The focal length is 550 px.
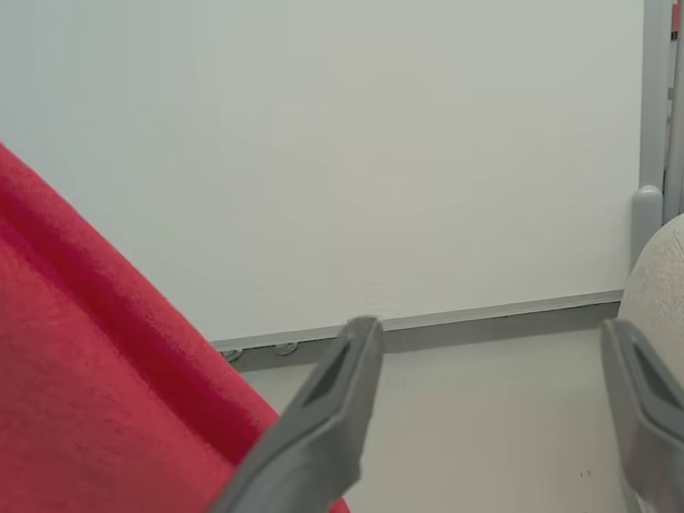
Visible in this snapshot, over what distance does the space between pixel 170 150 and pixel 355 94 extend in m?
0.243

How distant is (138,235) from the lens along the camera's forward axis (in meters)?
0.816

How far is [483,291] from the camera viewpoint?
2.520 feet

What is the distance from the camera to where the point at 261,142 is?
28.30 inches

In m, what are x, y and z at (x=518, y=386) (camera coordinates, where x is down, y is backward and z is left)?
(0.182, -0.728, -0.242)

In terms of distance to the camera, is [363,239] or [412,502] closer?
[412,502]

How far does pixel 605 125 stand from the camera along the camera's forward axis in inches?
24.60

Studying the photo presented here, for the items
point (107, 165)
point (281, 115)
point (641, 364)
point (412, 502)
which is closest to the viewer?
point (641, 364)

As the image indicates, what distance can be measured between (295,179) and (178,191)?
0.153 metres

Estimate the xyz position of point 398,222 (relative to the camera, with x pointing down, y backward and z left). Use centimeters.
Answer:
(-4.4, -73.9, -7.5)

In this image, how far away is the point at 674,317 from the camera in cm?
34.3

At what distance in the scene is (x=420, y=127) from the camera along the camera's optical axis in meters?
0.672

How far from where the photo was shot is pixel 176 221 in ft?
2.614

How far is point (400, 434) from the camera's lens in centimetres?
72.0

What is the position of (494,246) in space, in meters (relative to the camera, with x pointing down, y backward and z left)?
(-0.014, -0.729, -0.206)

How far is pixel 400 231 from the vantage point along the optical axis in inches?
29.33

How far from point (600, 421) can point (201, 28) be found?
655 millimetres

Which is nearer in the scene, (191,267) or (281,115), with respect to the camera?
(281,115)

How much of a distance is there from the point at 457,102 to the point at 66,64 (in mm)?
446

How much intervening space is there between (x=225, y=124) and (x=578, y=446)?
57.9 cm

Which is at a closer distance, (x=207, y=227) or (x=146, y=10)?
(x=146, y=10)

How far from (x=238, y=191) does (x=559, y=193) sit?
41.3 centimetres

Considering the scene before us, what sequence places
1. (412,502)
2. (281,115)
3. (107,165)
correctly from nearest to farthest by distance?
(412,502) < (281,115) < (107,165)
